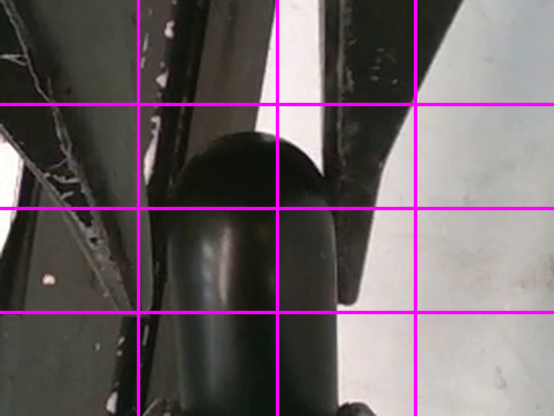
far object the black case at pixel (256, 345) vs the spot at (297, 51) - the spot at (297, 51)
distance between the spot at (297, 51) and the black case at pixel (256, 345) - 20 centimeters
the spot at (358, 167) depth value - 13 centimeters
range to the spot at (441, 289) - 30 centimeters
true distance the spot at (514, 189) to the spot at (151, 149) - 13 centimeters
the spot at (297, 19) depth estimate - 31 centimeters
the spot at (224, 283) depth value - 12 centimeters
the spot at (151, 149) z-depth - 31 centimeters
